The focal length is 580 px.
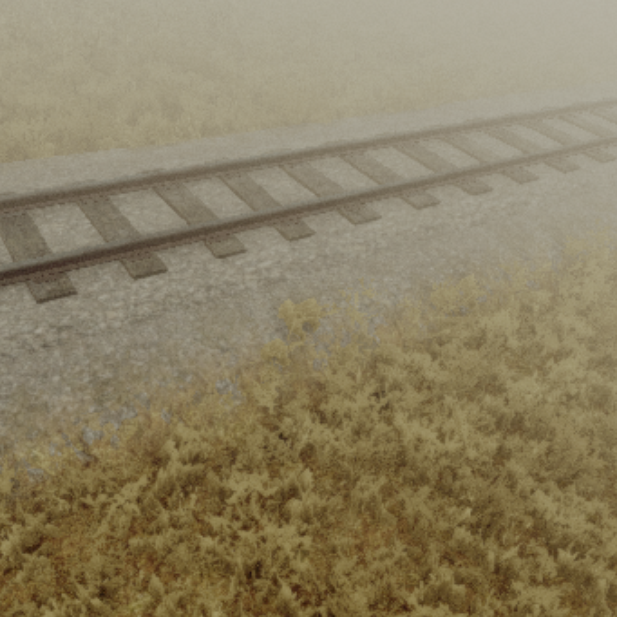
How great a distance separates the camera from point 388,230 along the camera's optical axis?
8.51 metres

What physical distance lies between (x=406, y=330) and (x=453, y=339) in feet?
1.92

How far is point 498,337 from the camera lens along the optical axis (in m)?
7.34

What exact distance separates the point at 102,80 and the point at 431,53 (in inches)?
393

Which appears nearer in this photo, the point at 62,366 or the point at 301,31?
the point at 62,366

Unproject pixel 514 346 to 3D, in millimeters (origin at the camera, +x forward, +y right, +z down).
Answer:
(7172, 2540, 501)

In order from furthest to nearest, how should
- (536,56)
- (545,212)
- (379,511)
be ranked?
(536,56)
(545,212)
(379,511)

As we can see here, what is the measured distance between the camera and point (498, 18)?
76.0ft

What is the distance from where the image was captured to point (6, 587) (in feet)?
14.6

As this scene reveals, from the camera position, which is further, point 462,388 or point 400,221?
point 400,221

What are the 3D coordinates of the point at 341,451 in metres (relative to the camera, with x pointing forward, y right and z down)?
(5.45, 0.31, 1.39)

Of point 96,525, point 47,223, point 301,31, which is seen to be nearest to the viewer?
point 96,525

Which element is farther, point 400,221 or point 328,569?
point 400,221

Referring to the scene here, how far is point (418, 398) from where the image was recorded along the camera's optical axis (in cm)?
621

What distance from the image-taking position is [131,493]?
4660mm

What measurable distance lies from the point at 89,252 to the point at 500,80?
43.2ft

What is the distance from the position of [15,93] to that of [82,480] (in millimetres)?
9038

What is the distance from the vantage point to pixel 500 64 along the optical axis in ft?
58.2

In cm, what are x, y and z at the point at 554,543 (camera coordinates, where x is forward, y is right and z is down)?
(533, 233, 224)

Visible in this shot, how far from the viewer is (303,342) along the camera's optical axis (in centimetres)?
648

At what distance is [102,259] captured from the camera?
271 inches

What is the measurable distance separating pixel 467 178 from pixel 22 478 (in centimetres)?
816

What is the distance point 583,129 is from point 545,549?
35.5 ft
